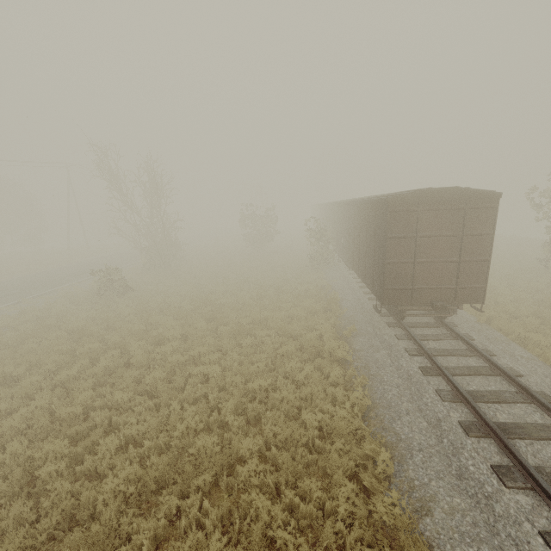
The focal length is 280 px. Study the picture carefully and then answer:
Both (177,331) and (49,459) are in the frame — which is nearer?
(49,459)

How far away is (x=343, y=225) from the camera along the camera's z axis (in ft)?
57.3

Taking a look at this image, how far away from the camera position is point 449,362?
8133mm

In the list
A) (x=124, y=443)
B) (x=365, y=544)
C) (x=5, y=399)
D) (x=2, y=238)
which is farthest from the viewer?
(x=2, y=238)

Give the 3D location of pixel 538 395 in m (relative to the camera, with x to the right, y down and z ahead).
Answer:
(5.99, 2.74, 6.28)

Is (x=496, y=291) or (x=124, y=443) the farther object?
(x=496, y=291)

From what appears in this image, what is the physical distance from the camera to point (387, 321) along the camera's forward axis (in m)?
11.1

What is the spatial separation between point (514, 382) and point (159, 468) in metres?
8.49

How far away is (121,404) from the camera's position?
7.61 metres

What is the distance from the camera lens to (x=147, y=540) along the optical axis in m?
4.38

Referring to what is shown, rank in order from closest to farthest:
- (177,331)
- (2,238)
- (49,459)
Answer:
1. (49,459)
2. (177,331)
3. (2,238)

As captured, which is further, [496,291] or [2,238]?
[2,238]

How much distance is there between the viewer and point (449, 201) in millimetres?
8766

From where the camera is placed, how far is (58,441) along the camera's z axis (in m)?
5.95

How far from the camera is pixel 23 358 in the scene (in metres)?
10.1

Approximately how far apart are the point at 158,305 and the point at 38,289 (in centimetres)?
1140

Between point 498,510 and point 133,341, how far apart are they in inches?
437

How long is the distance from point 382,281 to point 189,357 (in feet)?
24.3

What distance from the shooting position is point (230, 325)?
484 inches

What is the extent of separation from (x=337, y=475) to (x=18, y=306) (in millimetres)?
19648

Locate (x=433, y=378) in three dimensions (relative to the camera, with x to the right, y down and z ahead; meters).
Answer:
(4.26, 2.77, 7.42)

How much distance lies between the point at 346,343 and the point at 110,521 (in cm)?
792
